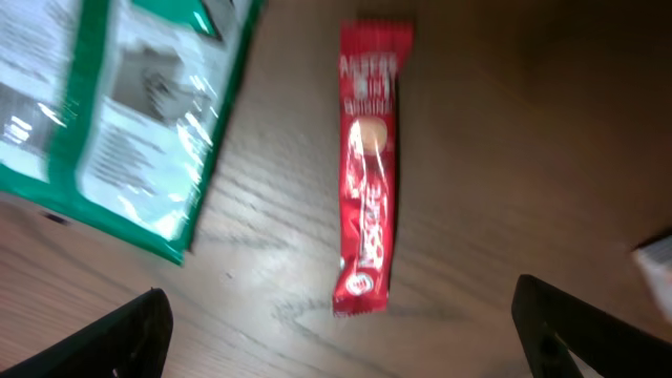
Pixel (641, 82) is 0.0 centimeters above the table.
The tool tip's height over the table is 9.9 centimeters.
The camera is 17.8 centimeters above the table.
